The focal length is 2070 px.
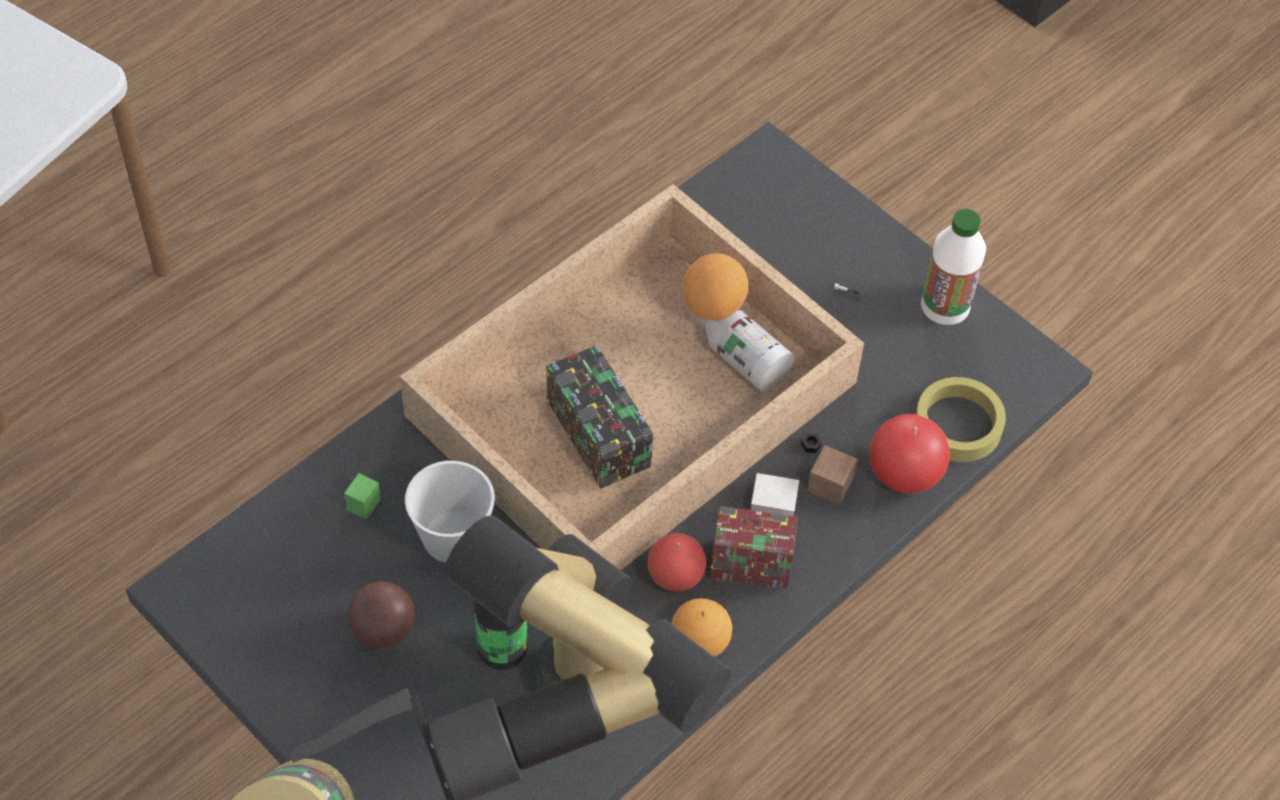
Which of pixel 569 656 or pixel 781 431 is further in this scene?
pixel 781 431

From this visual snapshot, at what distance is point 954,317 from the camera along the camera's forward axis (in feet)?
7.687

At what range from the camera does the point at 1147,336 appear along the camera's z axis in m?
3.428

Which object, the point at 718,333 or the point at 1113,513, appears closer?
the point at 718,333

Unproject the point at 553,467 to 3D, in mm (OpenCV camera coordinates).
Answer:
(-93, 72, 2226)

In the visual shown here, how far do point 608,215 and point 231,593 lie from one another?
5.062ft

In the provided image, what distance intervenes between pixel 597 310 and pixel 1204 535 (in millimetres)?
1305

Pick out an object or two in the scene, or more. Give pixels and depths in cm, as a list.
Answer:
- cup (447, 504): 218.1 cm
- ball (381, 614): 205.2 cm

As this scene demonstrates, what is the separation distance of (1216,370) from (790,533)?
1519 mm

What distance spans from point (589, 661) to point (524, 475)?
0.283 metres

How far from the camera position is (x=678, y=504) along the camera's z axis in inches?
84.93

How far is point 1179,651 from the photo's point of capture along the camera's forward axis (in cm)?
309.9

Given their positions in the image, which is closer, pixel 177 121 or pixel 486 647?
pixel 486 647

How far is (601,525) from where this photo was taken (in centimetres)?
218.7

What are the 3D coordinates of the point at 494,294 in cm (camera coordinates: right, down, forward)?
(-24.1, -17.5, 343.7)

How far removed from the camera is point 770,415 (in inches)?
86.03

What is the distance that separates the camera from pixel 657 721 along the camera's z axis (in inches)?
81.27

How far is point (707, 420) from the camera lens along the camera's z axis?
2.266 meters
